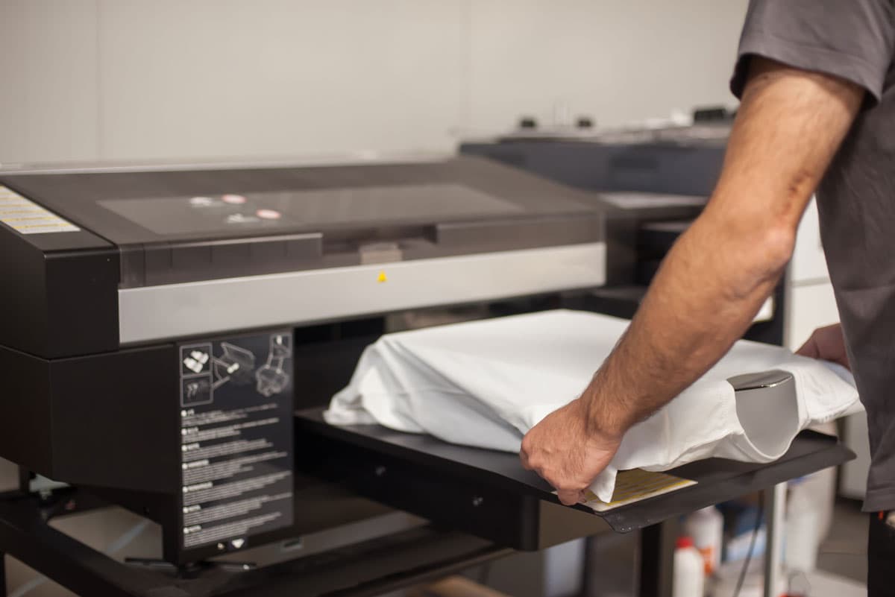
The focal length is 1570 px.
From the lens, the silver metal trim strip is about 6.1 ft away.
